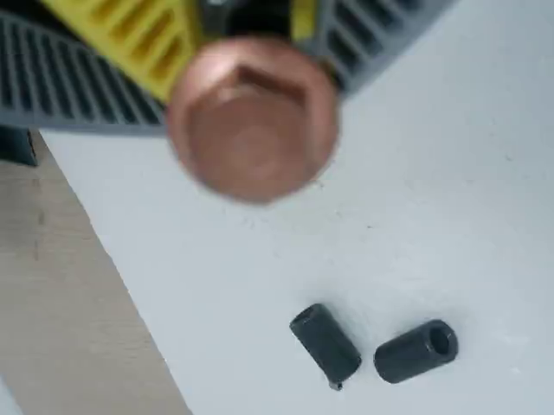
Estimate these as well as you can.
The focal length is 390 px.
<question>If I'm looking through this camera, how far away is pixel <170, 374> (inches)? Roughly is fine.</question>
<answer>Estimated at 9 inches.</answer>
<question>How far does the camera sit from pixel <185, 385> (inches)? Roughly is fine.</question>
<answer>It's roughly 9 inches from the lens.</answer>
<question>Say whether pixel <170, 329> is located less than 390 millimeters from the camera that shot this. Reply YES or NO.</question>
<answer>YES.</answer>
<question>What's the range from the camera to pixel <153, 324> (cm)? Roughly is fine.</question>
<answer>Around 25 centimeters.</answer>
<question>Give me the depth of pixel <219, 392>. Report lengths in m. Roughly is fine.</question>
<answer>Roughly 0.24 meters.</answer>
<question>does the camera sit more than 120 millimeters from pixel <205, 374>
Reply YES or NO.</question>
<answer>YES.</answer>
